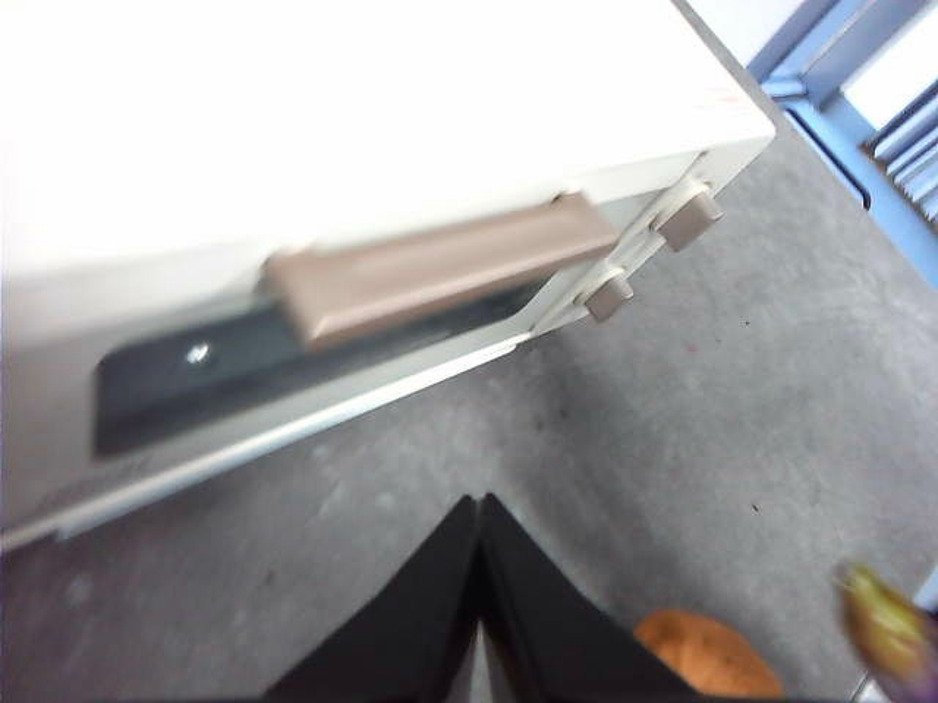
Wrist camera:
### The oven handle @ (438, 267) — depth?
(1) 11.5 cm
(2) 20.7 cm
(2)

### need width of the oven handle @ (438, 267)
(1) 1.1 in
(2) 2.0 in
(1)

